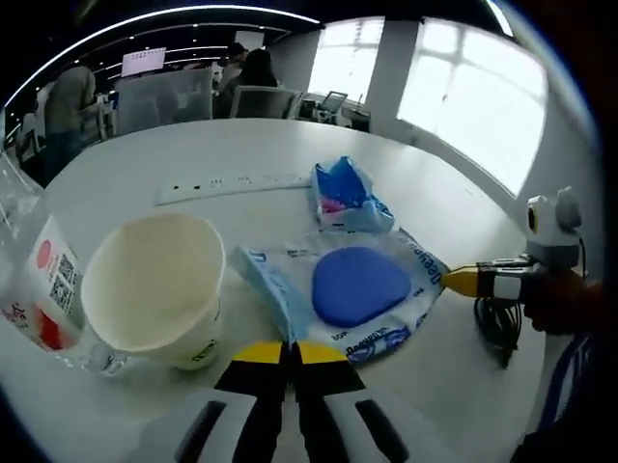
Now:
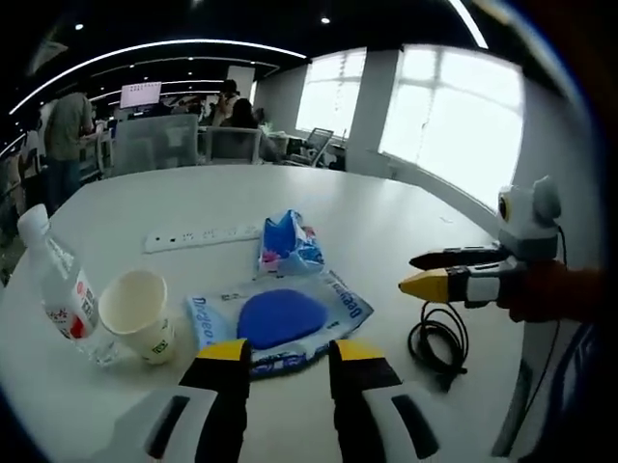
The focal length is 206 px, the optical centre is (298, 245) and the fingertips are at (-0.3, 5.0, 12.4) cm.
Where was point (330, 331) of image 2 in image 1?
[418, 299]
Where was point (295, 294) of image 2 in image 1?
[372, 254]
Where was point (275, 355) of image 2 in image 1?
[375, 333]
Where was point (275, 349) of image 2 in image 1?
[370, 326]
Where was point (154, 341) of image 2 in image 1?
[199, 345]
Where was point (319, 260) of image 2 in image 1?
[389, 215]
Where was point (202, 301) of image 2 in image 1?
[262, 258]
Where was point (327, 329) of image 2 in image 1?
[414, 297]
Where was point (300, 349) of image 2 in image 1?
[399, 322]
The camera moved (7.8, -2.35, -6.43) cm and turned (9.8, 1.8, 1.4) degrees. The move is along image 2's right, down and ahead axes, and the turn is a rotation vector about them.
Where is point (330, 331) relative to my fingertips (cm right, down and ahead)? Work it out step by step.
In image 1: (418, 299)
Lens distortion: too large to triangulate
Depth ≈ 23.3 cm
Right of the camera ≈ 3.9 cm
Down from the camera ≈ 10.4 cm
From the fingertips = (right, down, depth) - fingertips = (3.9, 10.4, 23.3) - (-0.3, 5.0, 12.4) = (4.2, 5.4, 10.9) cm
Would closing now pinch that exact spot? no
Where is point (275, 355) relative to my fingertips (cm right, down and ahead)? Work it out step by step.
In image 1: (375, 333)
Lens distortion: too large to triangulate
Depth ≈ 18.9 cm
Right of the camera ≈ -2.3 cm
Down from the camera ≈ 11.3 cm
From the fingertips = (right, down, depth) - fingertips = (-2.3, 11.3, 18.9) - (-0.3, 5.0, 12.4) = (-2.0, 6.3, 6.5) cm
Would closing now pinch that exact spot? no
